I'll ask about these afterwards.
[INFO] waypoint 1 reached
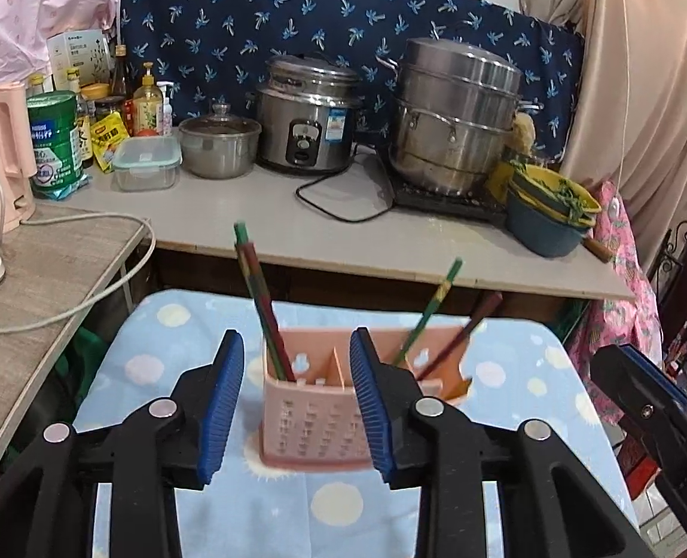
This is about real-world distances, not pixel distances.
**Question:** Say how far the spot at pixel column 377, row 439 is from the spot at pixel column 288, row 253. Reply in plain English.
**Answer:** The vector from the spot at pixel column 377, row 439 to the spot at pixel column 288, row 253 has a length of 50.9 cm.

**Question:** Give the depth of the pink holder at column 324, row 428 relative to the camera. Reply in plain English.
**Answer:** From the viewpoint of this photo, the pink holder at column 324, row 428 is 29.3 cm away.

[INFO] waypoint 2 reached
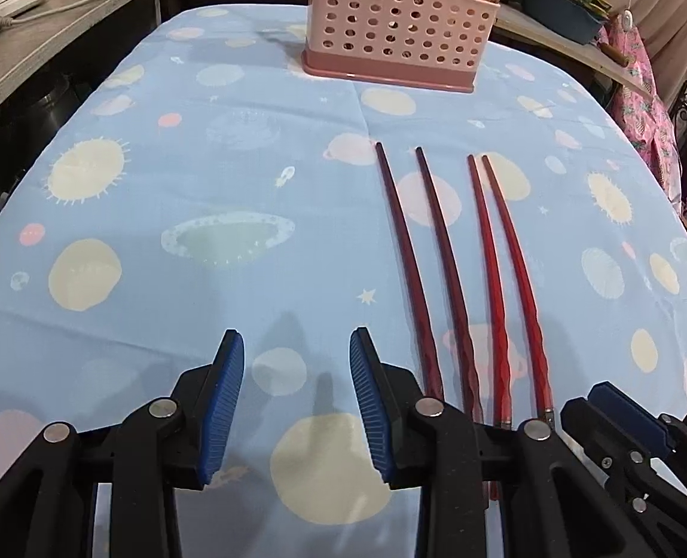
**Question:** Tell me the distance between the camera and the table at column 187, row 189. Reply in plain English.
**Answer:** The range from the camera to the table at column 187, row 189 is 20.9 cm.

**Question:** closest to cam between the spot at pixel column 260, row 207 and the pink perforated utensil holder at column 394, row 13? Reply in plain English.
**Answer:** Measured from the camera, the closer of the spot at pixel column 260, row 207 and the pink perforated utensil holder at column 394, row 13 is the spot at pixel column 260, row 207.

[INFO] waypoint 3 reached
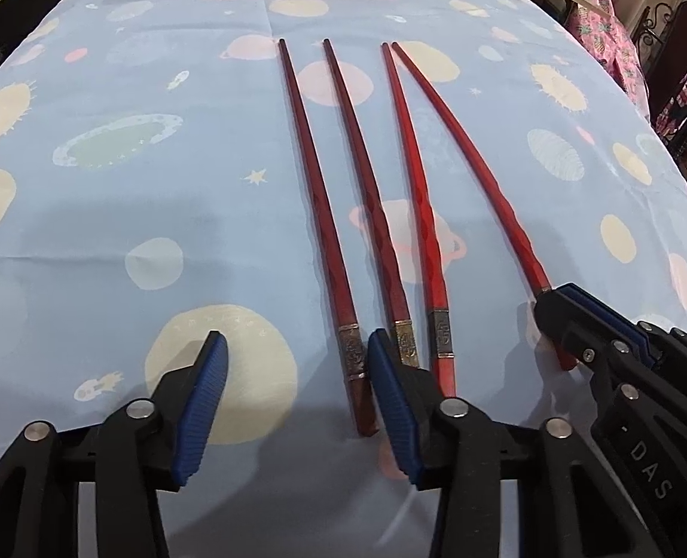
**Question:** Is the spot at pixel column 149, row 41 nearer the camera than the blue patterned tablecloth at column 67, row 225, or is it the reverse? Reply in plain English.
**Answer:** In this photo, of the spot at pixel column 149, row 41 and the blue patterned tablecloth at column 67, row 225, the one closer to the camera is the blue patterned tablecloth at column 67, row 225.

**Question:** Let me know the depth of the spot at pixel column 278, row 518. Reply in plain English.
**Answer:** The picture puts the spot at pixel column 278, row 518 at a depth of 10.2 cm.

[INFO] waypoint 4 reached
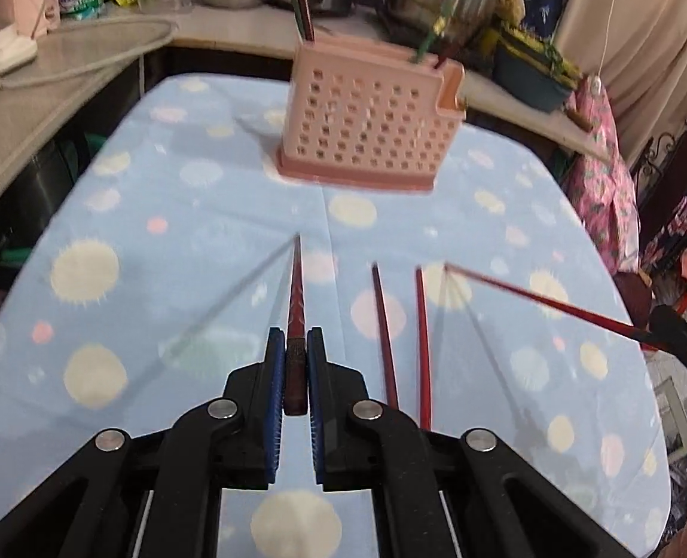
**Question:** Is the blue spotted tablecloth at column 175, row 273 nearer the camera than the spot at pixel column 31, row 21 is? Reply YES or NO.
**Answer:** YES

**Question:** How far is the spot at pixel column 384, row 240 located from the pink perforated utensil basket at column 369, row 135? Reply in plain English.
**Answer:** The segment joining the spot at pixel column 384, row 240 and the pink perforated utensil basket at column 369, row 135 has a length of 10.5 cm.

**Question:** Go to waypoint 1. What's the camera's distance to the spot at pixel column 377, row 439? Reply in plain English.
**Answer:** From where the picture was taken, the spot at pixel column 377, row 439 is about 8.4 cm away.

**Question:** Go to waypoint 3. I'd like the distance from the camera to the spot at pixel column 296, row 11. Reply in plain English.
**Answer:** The distance from the camera to the spot at pixel column 296, row 11 comes out to 24.0 cm.

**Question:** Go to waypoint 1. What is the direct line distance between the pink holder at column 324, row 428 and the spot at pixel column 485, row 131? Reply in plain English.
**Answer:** The distance from the pink holder at column 324, row 428 to the spot at pixel column 485, row 131 is 64.3 cm.

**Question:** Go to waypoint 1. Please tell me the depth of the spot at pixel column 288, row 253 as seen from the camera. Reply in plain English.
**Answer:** The spot at pixel column 288, row 253 appears at a camera distance of 57.7 cm.

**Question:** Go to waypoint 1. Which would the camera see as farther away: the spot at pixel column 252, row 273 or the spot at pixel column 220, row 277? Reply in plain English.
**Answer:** Of the spot at pixel column 252, row 273 and the spot at pixel column 220, row 277, the more distant from the viewpoint is the spot at pixel column 220, row 277.

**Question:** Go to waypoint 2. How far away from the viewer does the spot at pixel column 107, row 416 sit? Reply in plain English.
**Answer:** By my estimate, the spot at pixel column 107, row 416 is 13.3 cm from the camera.

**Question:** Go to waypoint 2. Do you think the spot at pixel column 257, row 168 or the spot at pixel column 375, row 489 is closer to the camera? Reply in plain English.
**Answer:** Of the two, the spot at pixel column 257, row 168 and the spot at pixel column 375, row 489, the one nearest the camera is the spot at pixel column 375, row 489.

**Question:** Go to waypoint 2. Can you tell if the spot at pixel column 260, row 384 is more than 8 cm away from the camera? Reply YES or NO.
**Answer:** YES

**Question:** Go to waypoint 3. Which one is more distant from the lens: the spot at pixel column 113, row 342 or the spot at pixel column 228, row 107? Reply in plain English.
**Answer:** Of the two, the spot at pixel column 113, row 342 and the spot at pixel column 228, row 107, the farther is the spot at pixel column 228, row 107.

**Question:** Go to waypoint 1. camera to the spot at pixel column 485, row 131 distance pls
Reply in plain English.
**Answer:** The spot at pixel column 485, row 131 lies at roughly 67.0 cm from the camera.

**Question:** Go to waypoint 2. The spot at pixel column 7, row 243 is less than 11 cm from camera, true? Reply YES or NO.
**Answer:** NO

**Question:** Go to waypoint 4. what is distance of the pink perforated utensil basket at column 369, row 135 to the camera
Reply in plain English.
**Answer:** Measured from the camera, the pink perforated utensil basket at column 369, row 135 is 34.6 cm away.

